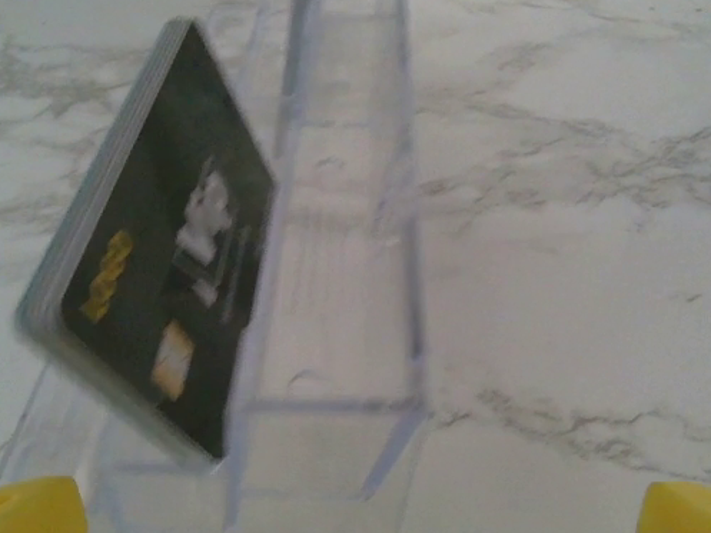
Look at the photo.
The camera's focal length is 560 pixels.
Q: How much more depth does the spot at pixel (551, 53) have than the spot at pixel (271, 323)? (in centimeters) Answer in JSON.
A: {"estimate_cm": 12.9}
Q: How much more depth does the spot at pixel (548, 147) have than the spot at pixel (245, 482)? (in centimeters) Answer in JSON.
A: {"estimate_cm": 10.5}
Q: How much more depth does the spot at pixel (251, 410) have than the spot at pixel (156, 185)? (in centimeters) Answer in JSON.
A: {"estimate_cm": 6.3}
